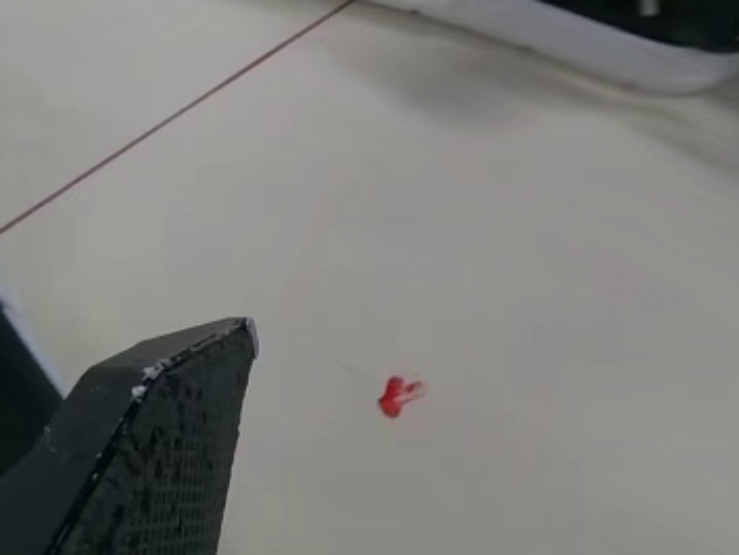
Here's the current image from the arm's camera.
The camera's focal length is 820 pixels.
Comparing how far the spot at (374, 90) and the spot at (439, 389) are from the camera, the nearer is the spot at (439, 389).
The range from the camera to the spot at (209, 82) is 34cm.
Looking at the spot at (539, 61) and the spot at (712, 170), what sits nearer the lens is the spot at (712, 170).
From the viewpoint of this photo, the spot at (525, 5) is 32cm away.
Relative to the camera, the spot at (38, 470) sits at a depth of 7cm.
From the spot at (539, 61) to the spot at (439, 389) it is 18cm.
